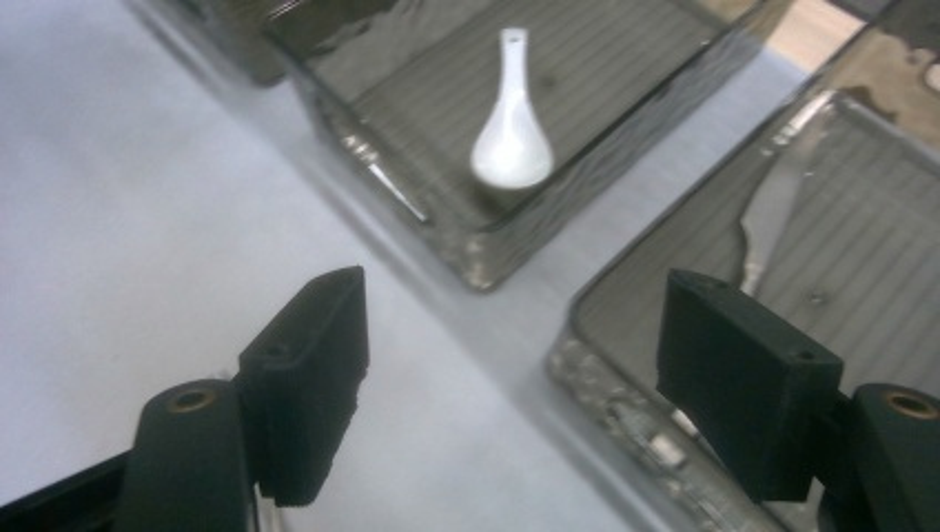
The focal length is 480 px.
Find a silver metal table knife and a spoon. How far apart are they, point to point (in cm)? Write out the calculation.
Silver metal table knife: pixel (765, 218), depth ≈ 26.5 cm
Spoon: pixel (511, 158), depth ≈ 25.9 cm
Offset in the image plane ≈ 14.5 cm
Depth offset = 26.5 - 25.9 = 0.6 cm
Distance = sqrt(offset in the image plane^2 + depth offset^2) = sqrt(14.5^2 + 0.6^2) = 14.5 cm
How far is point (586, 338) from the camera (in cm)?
16.3
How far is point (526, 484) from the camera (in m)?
0.216
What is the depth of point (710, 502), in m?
0.176
